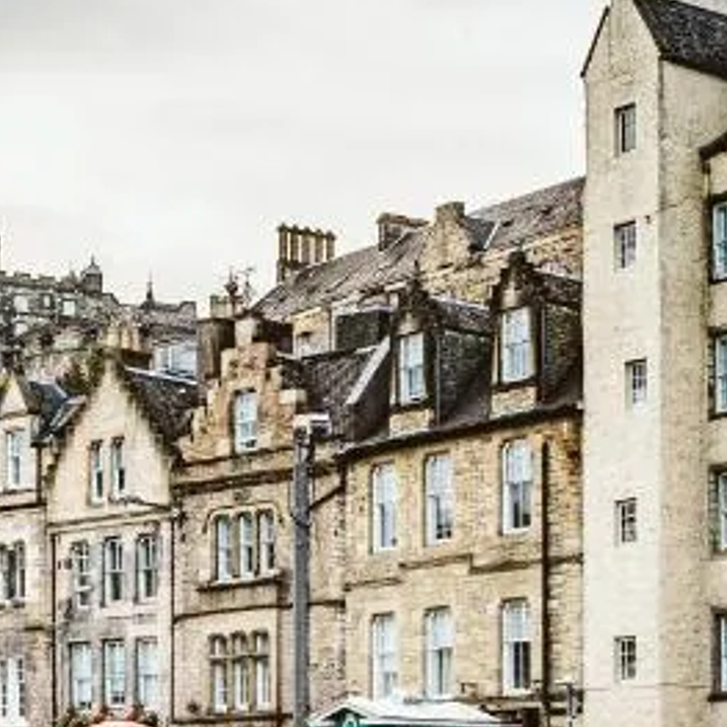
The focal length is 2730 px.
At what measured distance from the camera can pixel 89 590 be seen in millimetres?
66256

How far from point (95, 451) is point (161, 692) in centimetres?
659

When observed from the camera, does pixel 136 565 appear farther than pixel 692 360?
Yes

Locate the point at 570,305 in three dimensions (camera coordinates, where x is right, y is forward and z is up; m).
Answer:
(4.24, 55.75, 1.19)

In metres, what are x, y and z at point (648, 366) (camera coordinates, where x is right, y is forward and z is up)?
(5.46, 52.16, -0.05)

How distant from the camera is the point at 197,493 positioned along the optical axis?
2488 inches

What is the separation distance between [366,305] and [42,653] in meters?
11.6

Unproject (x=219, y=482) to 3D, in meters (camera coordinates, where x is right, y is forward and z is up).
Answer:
(-3.27, 62.39, -2.71)

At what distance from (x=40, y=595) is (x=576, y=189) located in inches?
651

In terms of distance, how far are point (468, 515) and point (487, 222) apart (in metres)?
15.4

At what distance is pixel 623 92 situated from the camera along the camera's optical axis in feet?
175

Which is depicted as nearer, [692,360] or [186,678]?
[692,360]

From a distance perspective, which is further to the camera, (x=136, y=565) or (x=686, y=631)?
(x=136, y=565)

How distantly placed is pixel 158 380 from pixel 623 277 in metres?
16.6

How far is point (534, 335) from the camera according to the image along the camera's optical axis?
55.3 metres

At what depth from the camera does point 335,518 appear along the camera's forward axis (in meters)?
59.7

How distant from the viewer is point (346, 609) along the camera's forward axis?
193ft

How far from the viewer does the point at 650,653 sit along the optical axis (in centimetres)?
5133

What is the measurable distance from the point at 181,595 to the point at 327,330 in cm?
968

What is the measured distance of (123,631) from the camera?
2559 inches

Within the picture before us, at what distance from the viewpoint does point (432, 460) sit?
57.2m
